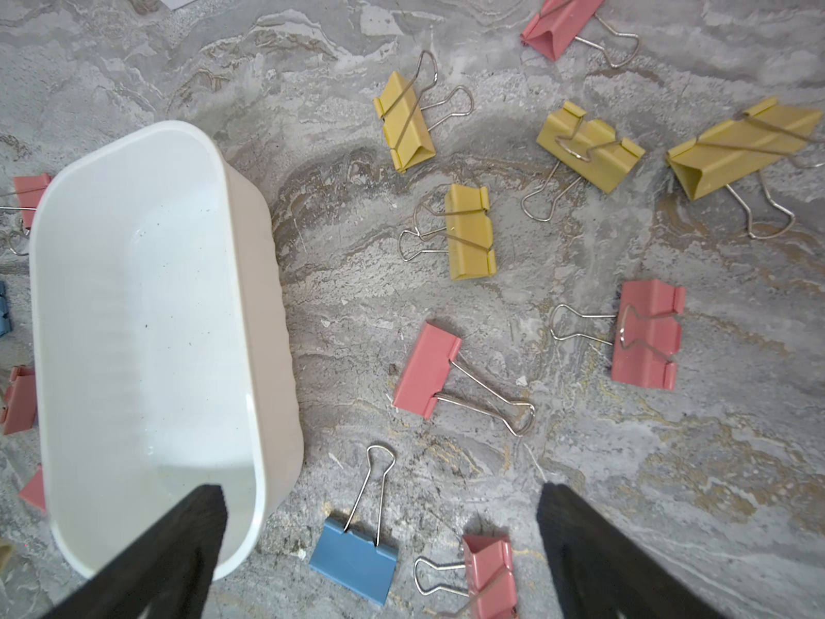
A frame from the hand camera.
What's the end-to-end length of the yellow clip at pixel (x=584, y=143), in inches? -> 2.0 inches
